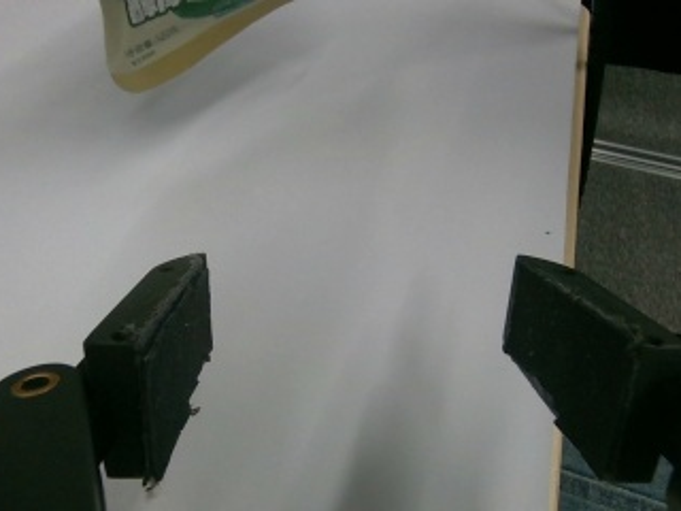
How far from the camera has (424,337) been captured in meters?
0.170

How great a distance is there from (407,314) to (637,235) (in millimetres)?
1075

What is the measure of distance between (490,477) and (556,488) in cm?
1.9

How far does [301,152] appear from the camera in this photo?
23.1 centimetres

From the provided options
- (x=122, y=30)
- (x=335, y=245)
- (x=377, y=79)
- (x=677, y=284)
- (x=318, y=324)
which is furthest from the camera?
(x=677, y=284)

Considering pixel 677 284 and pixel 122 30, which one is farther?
pixel 677 284

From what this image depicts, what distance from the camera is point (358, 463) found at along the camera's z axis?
0.469ft

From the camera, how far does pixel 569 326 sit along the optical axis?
0.276 ft

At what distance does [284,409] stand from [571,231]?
14.1 centimetres

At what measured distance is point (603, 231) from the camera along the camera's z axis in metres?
1.054

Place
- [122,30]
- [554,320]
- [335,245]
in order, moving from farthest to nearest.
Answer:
[122,30], [335,245], [554,320]

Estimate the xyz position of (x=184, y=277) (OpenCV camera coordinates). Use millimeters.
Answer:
(-30, 4, 86)

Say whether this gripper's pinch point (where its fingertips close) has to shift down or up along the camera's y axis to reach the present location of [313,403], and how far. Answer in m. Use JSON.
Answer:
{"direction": "down", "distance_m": 0.042}

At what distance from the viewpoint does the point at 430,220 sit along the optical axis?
0.205 metres

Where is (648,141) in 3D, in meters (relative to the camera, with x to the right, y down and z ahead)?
(0.800, -0.296, 1.232)

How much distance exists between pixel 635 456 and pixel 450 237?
13.2 cm

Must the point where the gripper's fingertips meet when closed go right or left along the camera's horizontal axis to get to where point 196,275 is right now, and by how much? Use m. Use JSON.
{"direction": "left", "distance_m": 0.033}

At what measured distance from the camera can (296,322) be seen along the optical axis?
0.566 feet

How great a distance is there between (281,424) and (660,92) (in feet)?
5.325

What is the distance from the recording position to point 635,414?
0.233ft

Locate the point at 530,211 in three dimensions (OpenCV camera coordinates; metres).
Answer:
(0.084, -0.019, 0.209)

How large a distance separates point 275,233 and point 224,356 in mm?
60

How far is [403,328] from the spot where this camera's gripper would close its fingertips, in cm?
6.4

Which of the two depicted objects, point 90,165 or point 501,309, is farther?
point 90,165

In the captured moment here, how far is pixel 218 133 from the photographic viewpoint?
0.240 meters

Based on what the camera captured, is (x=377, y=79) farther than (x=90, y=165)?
Yes

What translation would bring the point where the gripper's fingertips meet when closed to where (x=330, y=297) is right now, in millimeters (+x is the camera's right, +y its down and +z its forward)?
(-8, 9, 66)
